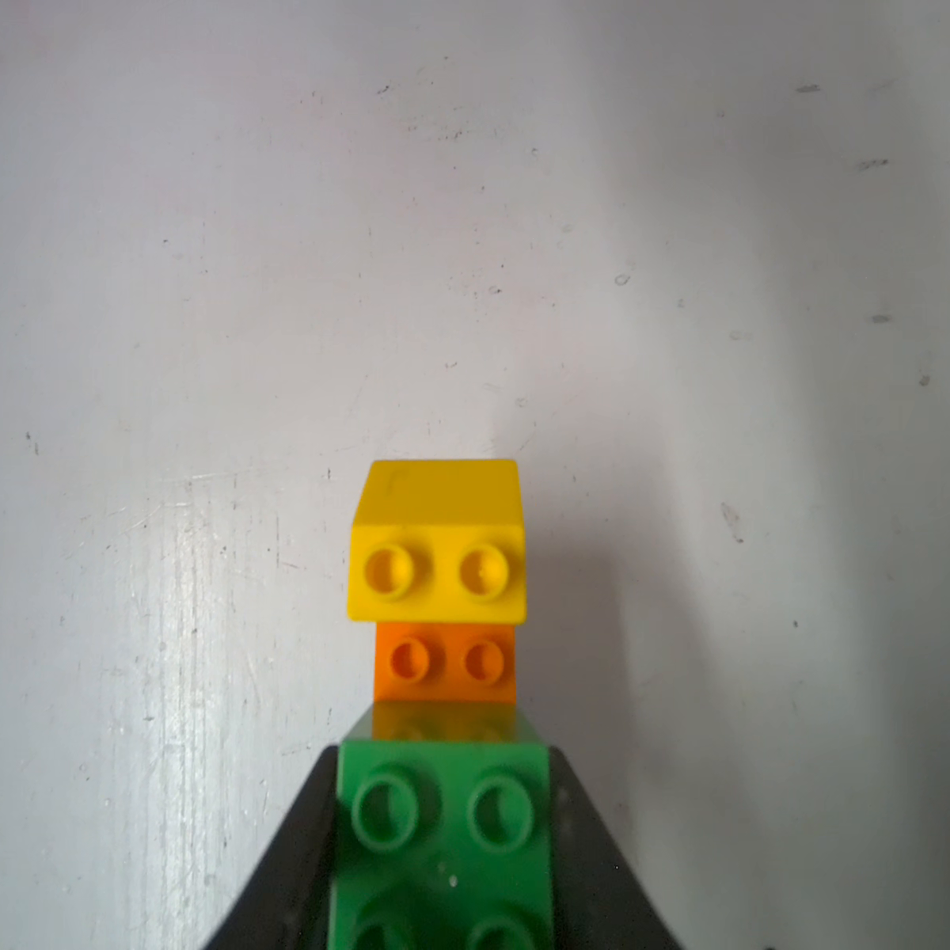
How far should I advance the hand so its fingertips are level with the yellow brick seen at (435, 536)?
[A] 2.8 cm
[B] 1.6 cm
B

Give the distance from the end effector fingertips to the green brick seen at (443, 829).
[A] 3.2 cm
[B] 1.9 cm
B

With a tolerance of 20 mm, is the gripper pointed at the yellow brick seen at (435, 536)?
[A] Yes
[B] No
B

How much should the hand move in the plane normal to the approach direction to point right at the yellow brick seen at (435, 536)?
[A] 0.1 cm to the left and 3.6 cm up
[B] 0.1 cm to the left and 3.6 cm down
A

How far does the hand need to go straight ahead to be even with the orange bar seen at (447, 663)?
1.0 cm

